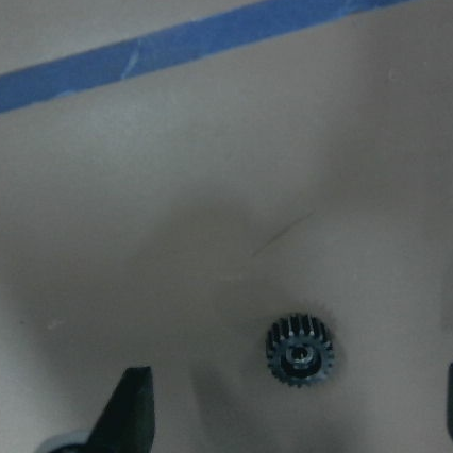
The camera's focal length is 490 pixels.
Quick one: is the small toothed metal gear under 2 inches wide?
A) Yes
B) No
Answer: A)
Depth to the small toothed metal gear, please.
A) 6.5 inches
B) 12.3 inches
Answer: A)
